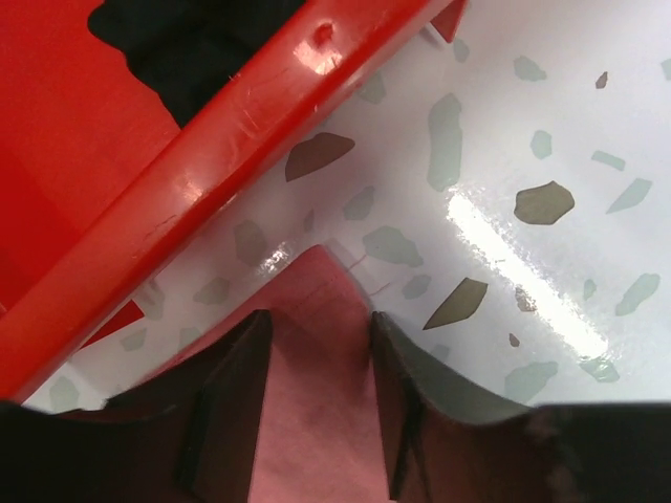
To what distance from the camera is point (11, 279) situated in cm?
16.9

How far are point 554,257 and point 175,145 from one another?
0.124 metres

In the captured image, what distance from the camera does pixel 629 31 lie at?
126 mm

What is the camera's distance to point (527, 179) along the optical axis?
0.137 metres

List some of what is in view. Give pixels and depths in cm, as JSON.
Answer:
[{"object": "red tray", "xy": [210, 179], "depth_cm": 7.2}, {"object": "black t-shirt", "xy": [189, 42], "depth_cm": 11.8}]

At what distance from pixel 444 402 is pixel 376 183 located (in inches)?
3.54

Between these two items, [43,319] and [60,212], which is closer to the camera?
[43,319]

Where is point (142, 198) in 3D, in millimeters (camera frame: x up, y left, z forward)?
(10, 37, 75)

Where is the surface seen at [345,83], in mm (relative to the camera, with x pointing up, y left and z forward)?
(29, -1, 69)

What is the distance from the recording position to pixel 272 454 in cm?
16.1

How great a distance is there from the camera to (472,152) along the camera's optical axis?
13.8cm

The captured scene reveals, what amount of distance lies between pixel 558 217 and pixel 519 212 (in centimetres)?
1.3

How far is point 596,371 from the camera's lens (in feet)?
0.467

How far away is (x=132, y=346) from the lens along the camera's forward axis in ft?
0.559

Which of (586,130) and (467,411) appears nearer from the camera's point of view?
(467,411)

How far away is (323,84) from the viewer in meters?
0.068

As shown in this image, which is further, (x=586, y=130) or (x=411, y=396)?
(x=586, y=130)

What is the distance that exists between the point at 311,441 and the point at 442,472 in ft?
0.375
